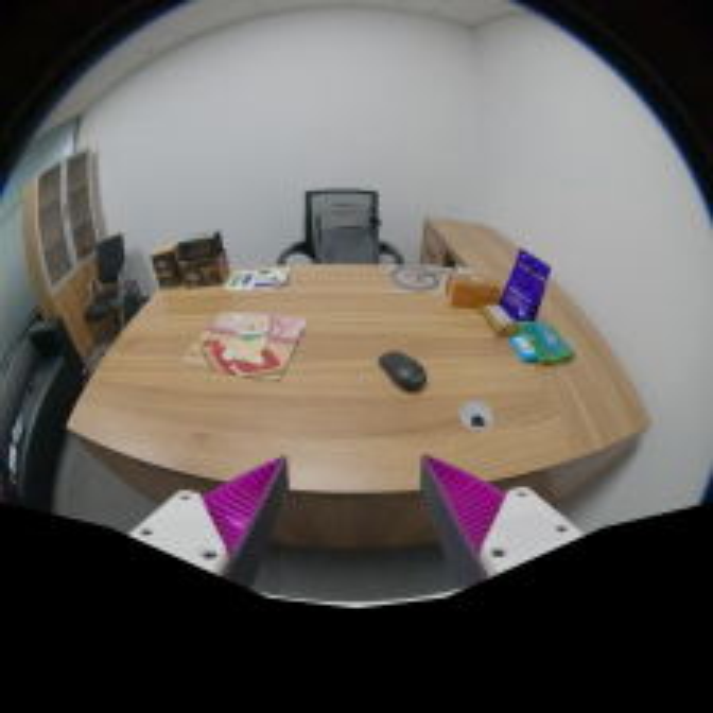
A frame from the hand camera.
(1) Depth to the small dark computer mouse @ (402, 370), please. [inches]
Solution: 20.4
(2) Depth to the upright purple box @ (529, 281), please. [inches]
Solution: 25.3
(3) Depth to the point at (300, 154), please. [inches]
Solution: 57.9
